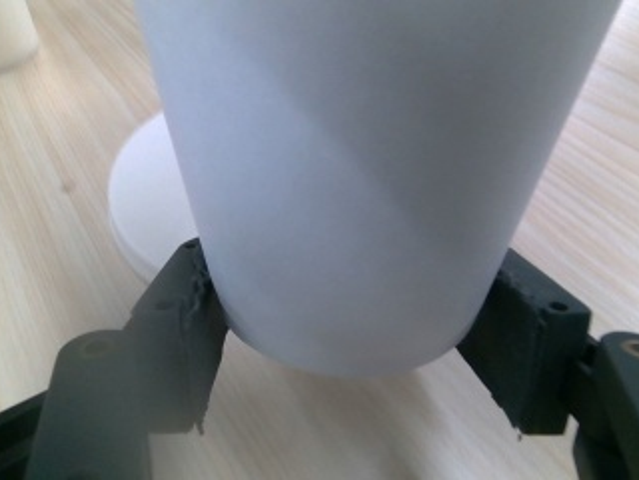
Prompt: Which is at a greater distance from the camera, point <320, 391> or the white cup at pixel <358, 189>? If something is missing from the image, reply "NOT_FOUND".
Response: point <320, 391>

